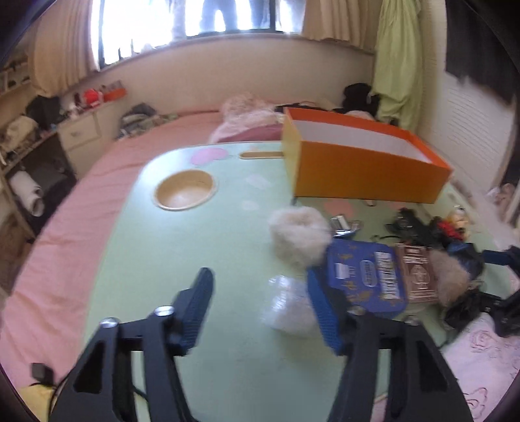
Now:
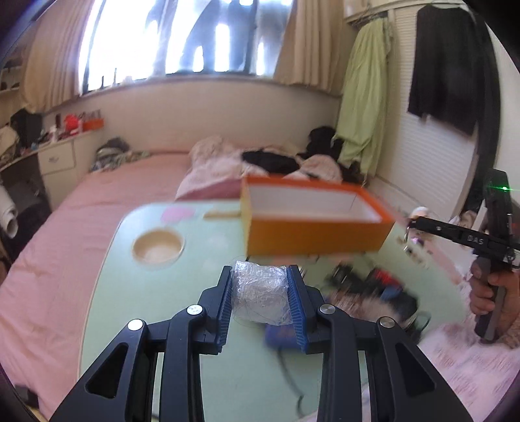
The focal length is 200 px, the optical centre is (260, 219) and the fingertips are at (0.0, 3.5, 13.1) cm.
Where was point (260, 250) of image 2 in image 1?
[311, 187]
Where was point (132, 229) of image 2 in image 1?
[155, 174]
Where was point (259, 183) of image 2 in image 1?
[303, 117]
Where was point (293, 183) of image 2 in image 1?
[341, 120]
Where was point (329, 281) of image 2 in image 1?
[392, 227]
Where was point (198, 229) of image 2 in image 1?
[233, 168]
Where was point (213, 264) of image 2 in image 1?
[252, 203]
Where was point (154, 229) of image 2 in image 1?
[181, 171]
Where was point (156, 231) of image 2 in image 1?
[184, 173]
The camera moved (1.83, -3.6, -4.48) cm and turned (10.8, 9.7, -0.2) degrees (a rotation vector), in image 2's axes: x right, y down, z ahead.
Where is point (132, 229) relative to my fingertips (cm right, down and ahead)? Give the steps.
Match in image 1: (155, 174)
Lens distortion: too large to triangulate
Depth by eye ≈ 28.1 cm
Right of the camera ≈ -21.2 cm
Down from the camera ≈ 1.7 cm
Offset = (right, down, depth) - fingertips = (-21.2, 1.7, 28.1) - (0.0, 3.5, 13.1) = (-21.2, -1.8, 15.0) cm
If I closed now, would that point be between the fingertips? no
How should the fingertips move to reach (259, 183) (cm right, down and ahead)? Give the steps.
Match in image 1: (303, 117)
Lens distortion: too large to triangulate
Depth by eye ≈ 34.4 cm
Right of the camera = (x - centre x) · depth / focal length = (259 - 260) · 34.4 / 200 = -0.2 cm
Down from the camera = (y - centre y) · depth / focal length = (183 - 219) · 34.4 / 200 = -6.2 cm
Offset = (right, down, depth) - fingertips = (-0.2, -6.2, 34.4) - (0.0, 3.5, 13.1) = (-0.2, -9.7, 21.3) cm
If I closed now, would that point be between the fingertips? no
